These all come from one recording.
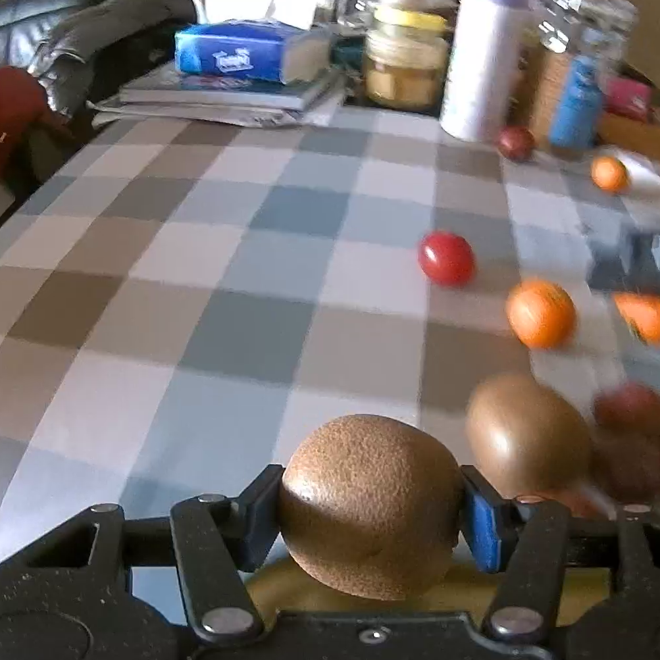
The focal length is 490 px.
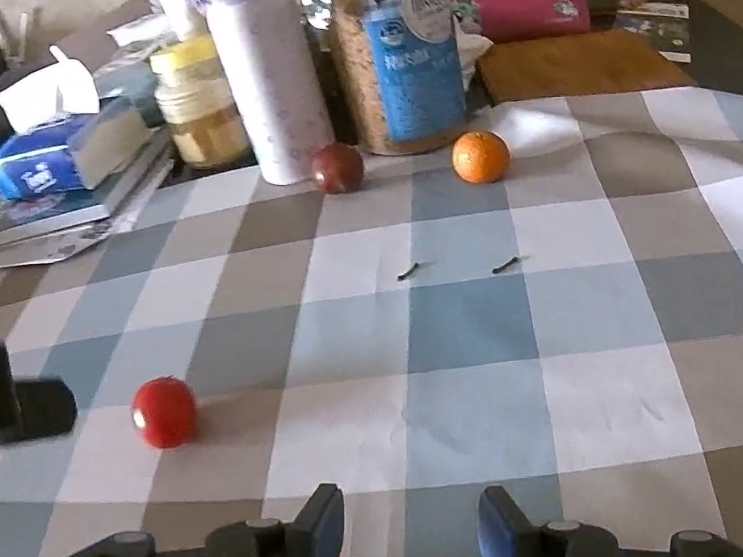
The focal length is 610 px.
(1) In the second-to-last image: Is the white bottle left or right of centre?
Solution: right
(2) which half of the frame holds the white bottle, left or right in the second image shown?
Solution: left
